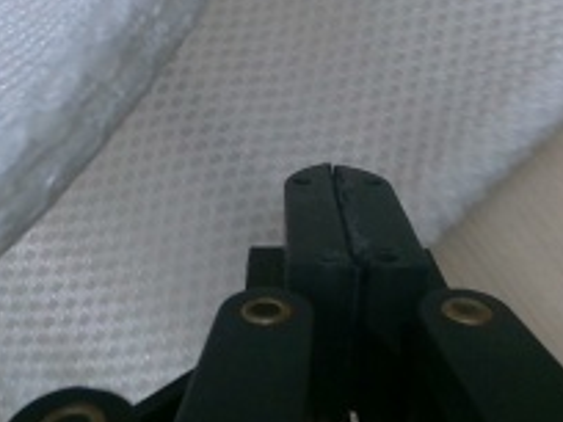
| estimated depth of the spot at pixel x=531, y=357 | 6.3 cm |
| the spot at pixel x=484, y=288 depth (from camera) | 13.6 cm |
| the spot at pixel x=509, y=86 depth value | 14.2 cm |
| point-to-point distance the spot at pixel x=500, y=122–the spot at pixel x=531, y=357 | 9.0 cm |
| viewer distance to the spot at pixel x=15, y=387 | 14.1 cm |
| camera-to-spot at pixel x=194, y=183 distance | 14.6 cm |
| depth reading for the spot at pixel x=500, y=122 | 14.1 cm |
